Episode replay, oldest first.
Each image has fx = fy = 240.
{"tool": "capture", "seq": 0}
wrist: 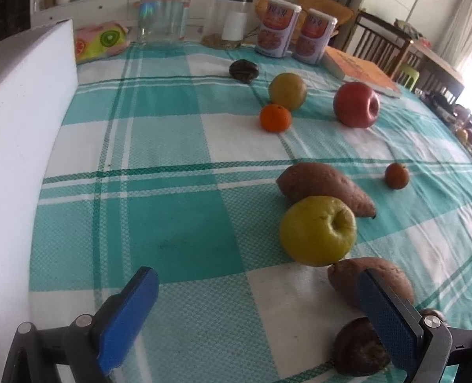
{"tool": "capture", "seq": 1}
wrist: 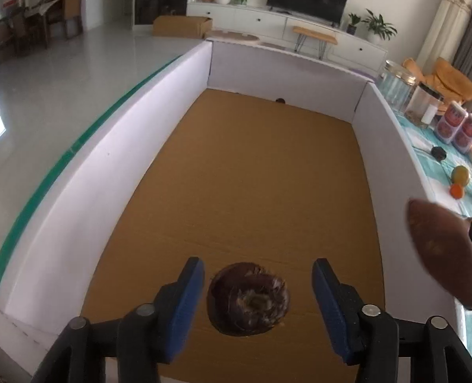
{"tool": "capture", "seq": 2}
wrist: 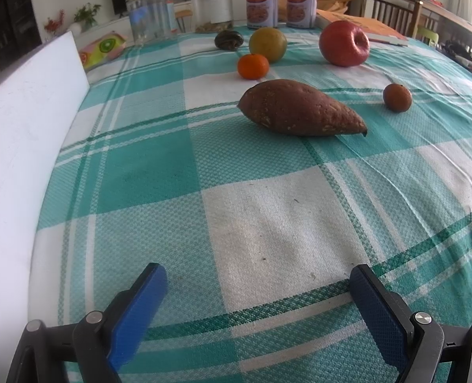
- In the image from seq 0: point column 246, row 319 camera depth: 13.4 cm
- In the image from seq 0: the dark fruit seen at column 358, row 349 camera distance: 10.8 cm
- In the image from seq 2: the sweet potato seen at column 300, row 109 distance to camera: 15.4 cm
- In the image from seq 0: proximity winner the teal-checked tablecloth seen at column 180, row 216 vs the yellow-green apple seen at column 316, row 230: the yellow-green apple
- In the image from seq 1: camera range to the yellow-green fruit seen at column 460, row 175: 34.4 cm
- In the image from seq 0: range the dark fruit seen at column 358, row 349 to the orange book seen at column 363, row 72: 55.6 cm
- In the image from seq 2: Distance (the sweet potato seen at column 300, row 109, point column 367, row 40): 20.9 cm
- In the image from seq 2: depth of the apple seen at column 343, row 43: 23.6 cm
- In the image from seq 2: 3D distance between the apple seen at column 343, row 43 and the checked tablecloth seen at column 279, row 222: 25.0 cm
